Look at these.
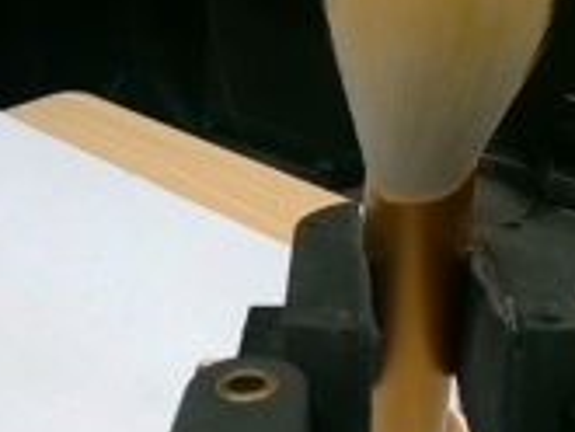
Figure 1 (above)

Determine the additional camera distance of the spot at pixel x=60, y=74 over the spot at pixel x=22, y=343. around 1215 millimeters
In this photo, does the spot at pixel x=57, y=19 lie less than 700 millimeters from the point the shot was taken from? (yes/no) no
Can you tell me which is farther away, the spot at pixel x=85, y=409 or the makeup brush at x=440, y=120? the spot at pixel x=85, y=409
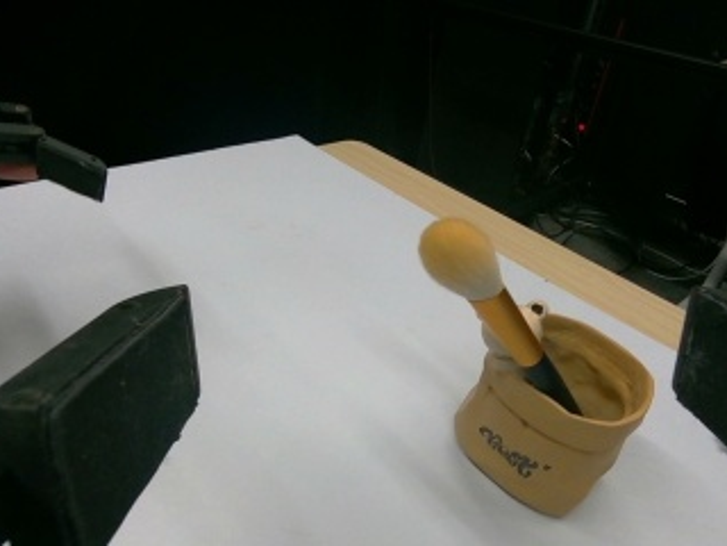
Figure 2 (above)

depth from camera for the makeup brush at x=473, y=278 around 170 millimeters
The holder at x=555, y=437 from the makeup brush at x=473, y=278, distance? around 99 millimeters
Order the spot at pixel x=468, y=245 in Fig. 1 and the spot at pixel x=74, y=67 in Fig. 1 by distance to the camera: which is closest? the spot at pixel x=468, y=245 in Fig. 1
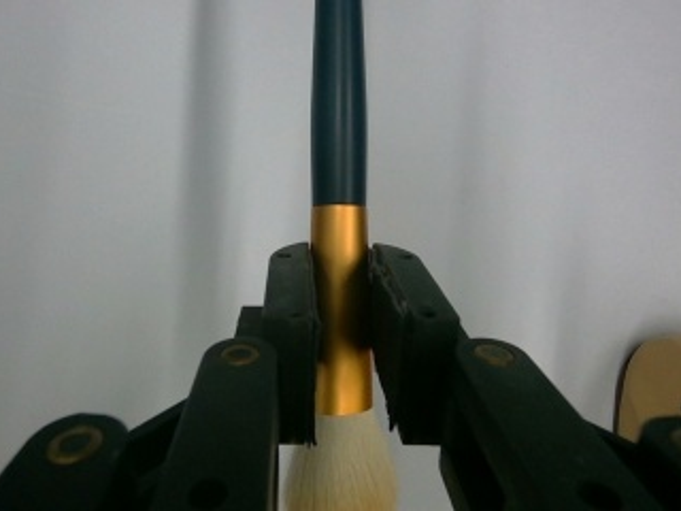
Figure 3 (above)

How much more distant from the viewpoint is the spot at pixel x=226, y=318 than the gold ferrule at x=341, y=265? around 78 millimeters
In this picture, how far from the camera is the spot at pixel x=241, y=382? around 60 millimeters
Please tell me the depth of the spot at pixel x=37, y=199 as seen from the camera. around 144 millimeters
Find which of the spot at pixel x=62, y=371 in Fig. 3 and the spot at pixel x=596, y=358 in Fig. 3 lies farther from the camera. the spot at pixel x=596, y=358 in Fig. 3
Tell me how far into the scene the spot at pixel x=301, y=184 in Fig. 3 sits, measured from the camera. around 169 millimeters
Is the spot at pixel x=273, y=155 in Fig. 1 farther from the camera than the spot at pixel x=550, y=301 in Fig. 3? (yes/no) yes
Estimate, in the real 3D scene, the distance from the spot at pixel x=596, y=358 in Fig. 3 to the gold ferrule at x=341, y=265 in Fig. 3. around 166 millimeters
